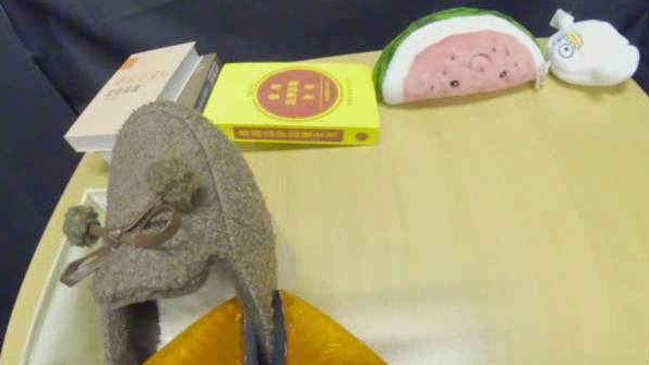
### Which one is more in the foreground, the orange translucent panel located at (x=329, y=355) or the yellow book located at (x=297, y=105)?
the orange translucent panel

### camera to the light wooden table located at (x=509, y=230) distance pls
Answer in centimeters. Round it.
35 cm

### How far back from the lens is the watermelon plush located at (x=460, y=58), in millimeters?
472 mm

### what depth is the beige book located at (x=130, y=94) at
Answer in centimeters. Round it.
56 cm

